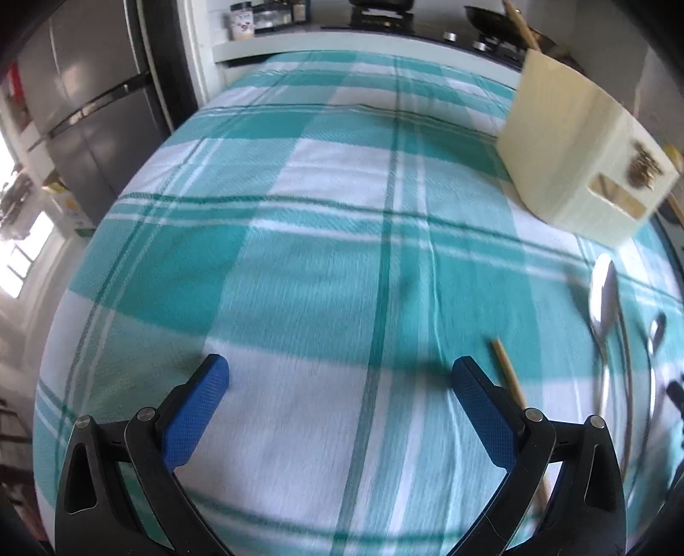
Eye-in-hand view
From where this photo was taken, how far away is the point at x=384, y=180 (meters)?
0.180 meters.
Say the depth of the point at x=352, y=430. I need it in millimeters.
97 millimeters.
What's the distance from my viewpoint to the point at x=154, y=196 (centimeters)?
16.0 centimeters.
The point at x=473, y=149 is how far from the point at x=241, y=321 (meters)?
0.273 meters.
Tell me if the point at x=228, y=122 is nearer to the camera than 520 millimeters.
Yes.
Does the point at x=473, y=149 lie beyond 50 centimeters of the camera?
No.
